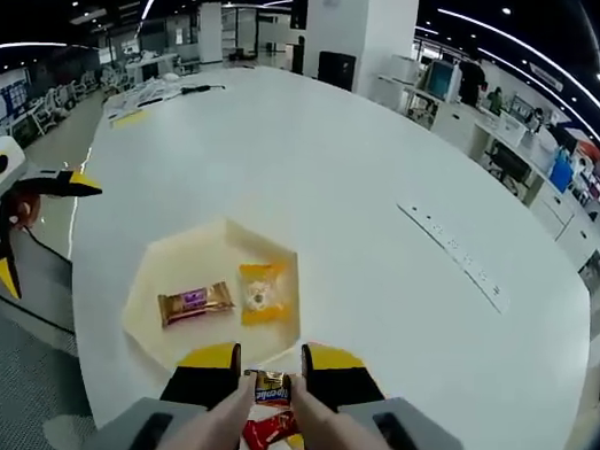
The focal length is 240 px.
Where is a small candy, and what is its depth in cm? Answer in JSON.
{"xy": [181, 305], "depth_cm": 25.0}
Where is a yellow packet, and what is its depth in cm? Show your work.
Location: (263, 302)
Endpoints: (263, 266), (265, 322)
Apparent size = sqrt((265 - 263)^2 + (322 - 266)^2) = 56 px
True size: about 6.5 cm
Depth = focal length * true size / apparent size = 240 * 6.5 / 56 = 27.9 cm
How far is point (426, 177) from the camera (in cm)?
50.7
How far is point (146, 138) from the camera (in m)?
0.589
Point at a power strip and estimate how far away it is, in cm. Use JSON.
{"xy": [417, 212], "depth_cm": 40.8}
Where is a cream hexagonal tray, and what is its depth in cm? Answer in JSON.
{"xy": [202, 256], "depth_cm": 31.8}
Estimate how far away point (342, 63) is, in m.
2.029
